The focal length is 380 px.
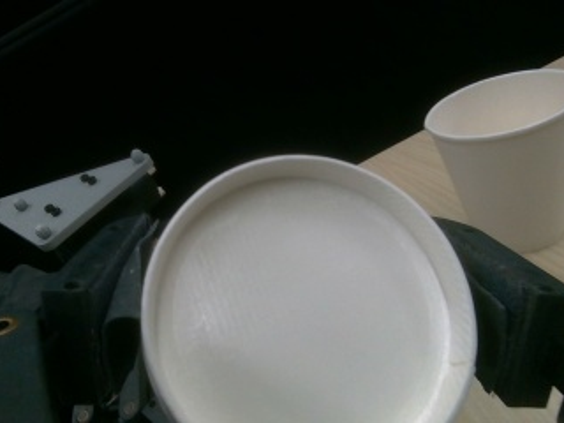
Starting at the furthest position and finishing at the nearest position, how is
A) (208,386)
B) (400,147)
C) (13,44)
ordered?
(13,44) → (400,147) → (208,386)

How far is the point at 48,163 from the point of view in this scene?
0.94m

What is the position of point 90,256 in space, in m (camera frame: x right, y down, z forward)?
(-0.039, 0.009, 0.076)

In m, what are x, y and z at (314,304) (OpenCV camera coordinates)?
(0.007, 0.020, 0.082)

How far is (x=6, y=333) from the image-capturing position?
0.06 meters

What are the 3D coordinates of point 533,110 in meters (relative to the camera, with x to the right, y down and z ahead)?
(0.176, -0.072, 0.284)

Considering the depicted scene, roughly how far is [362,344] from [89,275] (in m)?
0.06

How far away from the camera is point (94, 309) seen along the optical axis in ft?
0.21

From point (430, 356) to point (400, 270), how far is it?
0.059 feet

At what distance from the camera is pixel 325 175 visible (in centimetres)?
9.0

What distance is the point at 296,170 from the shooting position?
0.294 ft

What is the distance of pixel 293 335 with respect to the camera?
0.261ft

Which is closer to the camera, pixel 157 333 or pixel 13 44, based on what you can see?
pixel 157 333

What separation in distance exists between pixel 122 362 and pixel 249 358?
0.02 meters

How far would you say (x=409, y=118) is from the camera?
1.04 m

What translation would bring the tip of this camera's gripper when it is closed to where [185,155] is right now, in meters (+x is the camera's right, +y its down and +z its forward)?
(-0.246, -0.149, 0.851)

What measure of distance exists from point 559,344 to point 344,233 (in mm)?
43

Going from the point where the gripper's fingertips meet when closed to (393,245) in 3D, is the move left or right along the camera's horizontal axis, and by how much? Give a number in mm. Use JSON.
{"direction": "right", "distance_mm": 25}

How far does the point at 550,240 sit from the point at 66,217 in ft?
1.02

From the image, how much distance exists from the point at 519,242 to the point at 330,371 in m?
0.26

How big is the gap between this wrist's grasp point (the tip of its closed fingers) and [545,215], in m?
0.23

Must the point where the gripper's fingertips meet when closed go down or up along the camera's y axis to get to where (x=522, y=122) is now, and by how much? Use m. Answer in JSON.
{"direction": "up", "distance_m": 0.071}

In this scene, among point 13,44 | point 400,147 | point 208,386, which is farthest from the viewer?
point 13,44

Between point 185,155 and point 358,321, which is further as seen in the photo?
point 185,155

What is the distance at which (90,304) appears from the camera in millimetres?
63

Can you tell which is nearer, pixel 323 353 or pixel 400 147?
pixel 323 353

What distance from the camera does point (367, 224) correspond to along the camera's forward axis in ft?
0.29
